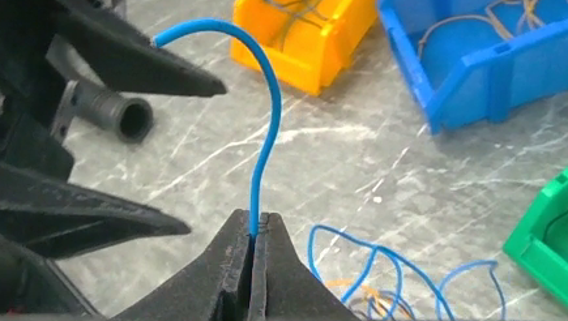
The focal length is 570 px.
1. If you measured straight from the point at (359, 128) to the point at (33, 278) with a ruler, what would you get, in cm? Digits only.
37.5
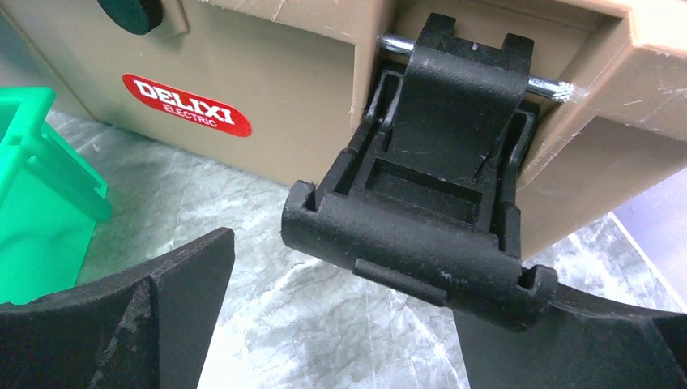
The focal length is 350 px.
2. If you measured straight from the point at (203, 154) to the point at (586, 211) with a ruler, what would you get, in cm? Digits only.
22.0
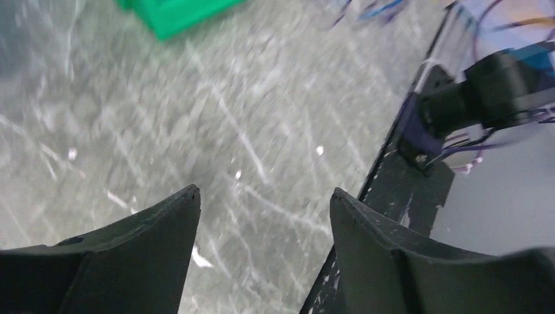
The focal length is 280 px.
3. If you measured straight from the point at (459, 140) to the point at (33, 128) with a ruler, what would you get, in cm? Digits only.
51.6
